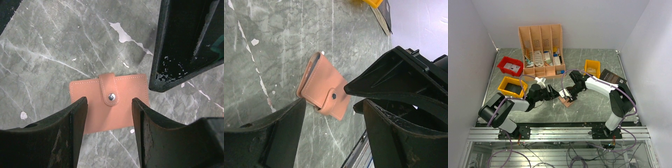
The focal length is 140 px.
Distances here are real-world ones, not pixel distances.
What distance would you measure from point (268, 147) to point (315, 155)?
0.161 metres

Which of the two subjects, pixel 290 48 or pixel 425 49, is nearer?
pixel 290 48

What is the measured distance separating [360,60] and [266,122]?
306 millimetres

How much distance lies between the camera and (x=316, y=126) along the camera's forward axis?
22.2 centimetres

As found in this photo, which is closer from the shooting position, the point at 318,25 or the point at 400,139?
the point at 400,139

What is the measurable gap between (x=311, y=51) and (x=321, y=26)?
0.182 ft

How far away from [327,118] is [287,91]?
96 millimetres

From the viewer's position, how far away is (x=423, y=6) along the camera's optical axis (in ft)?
1.768

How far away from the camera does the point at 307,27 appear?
211mm

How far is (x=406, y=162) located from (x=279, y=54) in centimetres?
16.9

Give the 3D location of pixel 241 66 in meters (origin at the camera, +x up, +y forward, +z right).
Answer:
(0.019, 0.139, -0.096)

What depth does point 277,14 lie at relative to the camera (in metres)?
0.172

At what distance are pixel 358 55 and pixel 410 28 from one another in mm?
398

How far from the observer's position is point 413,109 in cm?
18.9

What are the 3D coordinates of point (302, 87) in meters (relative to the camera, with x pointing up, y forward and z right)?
(-0.004, 0.198, -0.048)

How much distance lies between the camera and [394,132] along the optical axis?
0.080 meters

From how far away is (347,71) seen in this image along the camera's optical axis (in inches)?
11.93

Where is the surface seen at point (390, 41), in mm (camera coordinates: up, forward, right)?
(188, 596, 240)

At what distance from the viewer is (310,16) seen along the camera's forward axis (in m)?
0.217

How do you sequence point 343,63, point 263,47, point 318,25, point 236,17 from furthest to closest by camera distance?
1. point 343,63
2. point 318,25
3. point 263,47
4. point 236,17

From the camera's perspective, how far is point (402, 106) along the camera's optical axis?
19.6cm

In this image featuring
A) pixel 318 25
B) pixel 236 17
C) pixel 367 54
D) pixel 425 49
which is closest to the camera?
pixel 236 17
